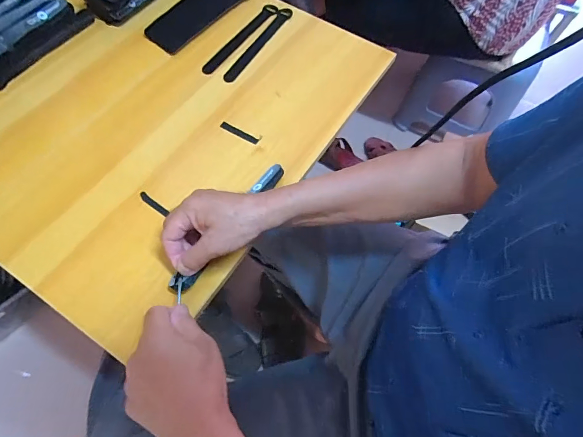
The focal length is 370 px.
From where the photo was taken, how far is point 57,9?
1.817 feet

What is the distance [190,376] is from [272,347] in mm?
558

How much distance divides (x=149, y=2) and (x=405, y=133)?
33.01 inches

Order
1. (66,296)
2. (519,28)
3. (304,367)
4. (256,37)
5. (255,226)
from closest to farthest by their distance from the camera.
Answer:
(255,226)
(66,296)
(304,367)
(256,37)
(519,28)

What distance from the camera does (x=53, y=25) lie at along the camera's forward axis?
0.555 metres

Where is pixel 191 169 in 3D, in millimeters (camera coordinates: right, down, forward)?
(-133, -65, 488)

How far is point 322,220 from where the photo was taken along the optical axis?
40.3 cm

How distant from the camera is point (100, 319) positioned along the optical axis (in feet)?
1.309

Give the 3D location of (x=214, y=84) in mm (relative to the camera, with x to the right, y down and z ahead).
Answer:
(-117, -205, 558)

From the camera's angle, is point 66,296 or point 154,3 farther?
point 154,3

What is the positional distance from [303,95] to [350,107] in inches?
2.92

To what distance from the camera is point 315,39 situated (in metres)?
0.614

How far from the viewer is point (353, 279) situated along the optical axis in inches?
20.60

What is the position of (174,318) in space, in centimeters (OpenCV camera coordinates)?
(-11.4, 9.8, 35.5)

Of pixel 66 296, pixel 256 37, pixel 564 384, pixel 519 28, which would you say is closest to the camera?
pixel 564 384

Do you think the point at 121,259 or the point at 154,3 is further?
the point at 154,3

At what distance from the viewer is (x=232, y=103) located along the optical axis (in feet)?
1.778

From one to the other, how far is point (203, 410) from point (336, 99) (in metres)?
0.459

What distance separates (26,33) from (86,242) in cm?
34.7

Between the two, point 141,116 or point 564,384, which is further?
point 141,116

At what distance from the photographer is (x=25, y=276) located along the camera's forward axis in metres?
0.408

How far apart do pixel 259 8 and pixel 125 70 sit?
0.841ft

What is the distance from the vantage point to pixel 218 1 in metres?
0.659
